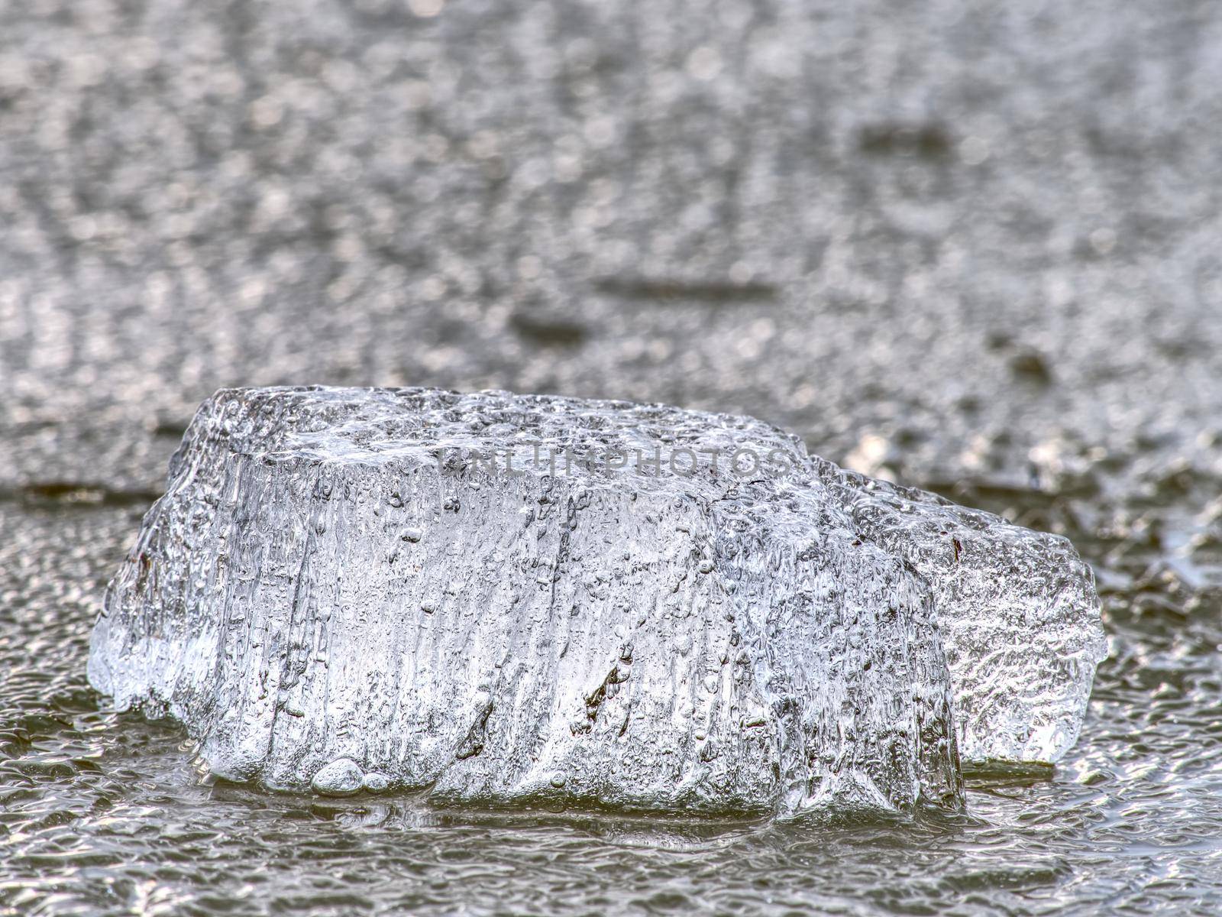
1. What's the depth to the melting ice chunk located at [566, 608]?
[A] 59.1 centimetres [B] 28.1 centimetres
A
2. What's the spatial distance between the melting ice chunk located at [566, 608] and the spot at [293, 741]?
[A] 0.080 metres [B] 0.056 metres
A
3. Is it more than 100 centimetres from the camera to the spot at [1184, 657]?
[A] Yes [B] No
B
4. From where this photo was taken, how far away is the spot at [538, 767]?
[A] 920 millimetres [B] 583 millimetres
B
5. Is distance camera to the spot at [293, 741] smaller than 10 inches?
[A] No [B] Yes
A
